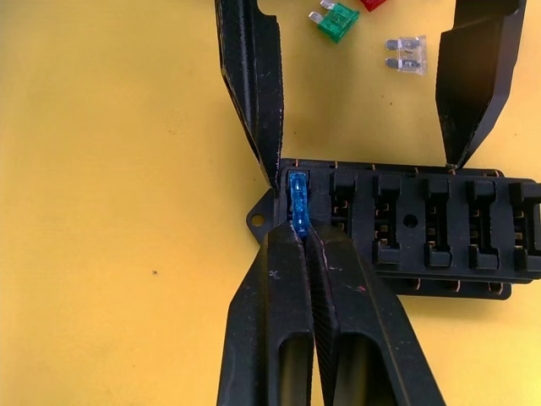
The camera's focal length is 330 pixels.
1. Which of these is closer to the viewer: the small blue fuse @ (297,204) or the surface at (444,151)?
Looking at the small blue fuse @ (297,204) and the surface at (444,151), the camera sits closer to the small blue fuse @ (297,204).
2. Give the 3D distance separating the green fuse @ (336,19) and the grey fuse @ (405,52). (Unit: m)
The distance from the green fuse @ (336,19) to the grey fuse @ (405,52) is 0.035 m.
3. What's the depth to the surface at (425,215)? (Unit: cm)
The estimated depth of the surface at (425,215) from the camera is 11.4 cm.
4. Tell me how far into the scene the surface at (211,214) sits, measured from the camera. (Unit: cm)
The distance from the camera to the surface at (211,214) is 13.8 cm.
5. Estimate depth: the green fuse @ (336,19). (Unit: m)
Seen from the camera, the green fuse @ (336,19) lies at a depth of 0.155 m.
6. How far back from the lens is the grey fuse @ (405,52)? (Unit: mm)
In this image, the depth of the grey fuse @ (405,52) is roughly 154 mm.
